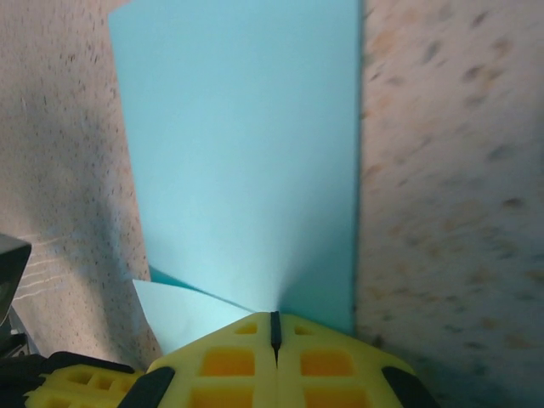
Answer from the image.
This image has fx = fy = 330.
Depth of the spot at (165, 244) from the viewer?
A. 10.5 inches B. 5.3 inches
B
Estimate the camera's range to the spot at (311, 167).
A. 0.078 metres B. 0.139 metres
A
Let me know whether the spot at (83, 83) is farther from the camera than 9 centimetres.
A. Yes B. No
A
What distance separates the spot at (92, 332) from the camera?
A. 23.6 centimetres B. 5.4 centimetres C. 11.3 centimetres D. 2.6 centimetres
A
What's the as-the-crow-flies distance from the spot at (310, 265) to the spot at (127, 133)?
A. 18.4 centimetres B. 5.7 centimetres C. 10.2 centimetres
C
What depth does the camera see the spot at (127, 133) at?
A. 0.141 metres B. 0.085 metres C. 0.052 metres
A
